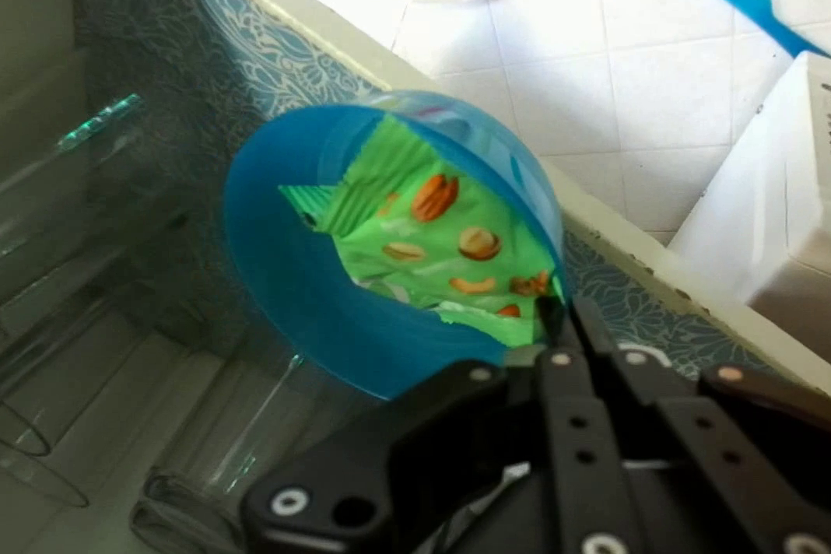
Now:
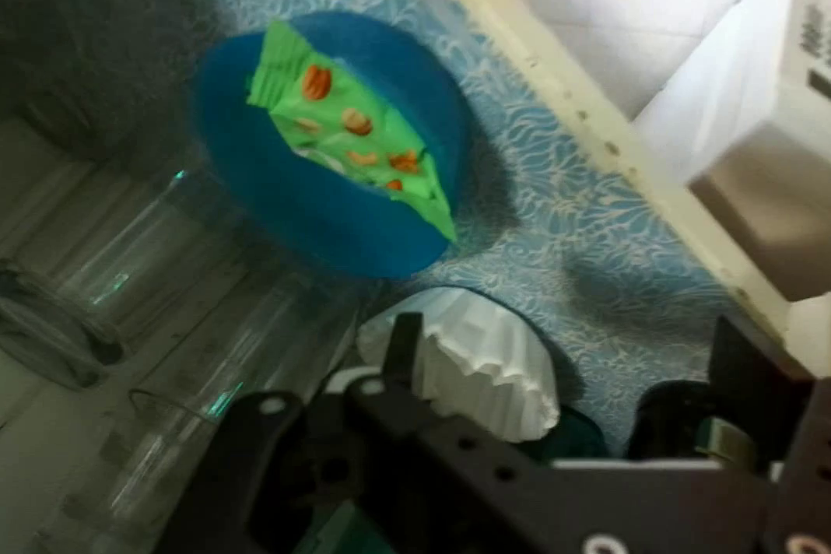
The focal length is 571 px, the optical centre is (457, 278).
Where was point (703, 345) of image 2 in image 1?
hidden
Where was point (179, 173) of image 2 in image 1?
[294, 357]
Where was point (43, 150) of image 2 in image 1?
[166, 349]
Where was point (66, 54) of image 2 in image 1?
[187, 270]
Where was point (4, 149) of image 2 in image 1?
[138, 356]
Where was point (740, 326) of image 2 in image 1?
on the gripper
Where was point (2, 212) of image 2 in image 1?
[137, 412]
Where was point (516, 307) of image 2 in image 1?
hidden
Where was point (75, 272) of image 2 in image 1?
[216, 468]
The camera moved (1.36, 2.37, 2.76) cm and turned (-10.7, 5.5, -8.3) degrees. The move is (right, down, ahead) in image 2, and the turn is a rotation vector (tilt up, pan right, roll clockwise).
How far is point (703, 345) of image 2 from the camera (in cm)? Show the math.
Same point in image 1: hidden, so can't triangulate
Depth by eye: about 29.4 cm
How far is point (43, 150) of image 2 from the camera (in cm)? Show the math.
Same point in image 1: (166, 349)
Lens distortion: small
Without the rotation = (166, 349) rotated by (10.7, -5.5, 8.3) degrees = (93, 194)
Disparity in x = 93 - 43 = 50 px
Pixels from centre = 93 - 457 = -364 px
Depth = (focal length * move right - pixels from centre * move ahead) / disparity = (571 * 1.36 - (-364) * 2.76) / 50 = (776.56 - (-1004.64)) / 50 = 1781.2 / 50 = 35.6 cm
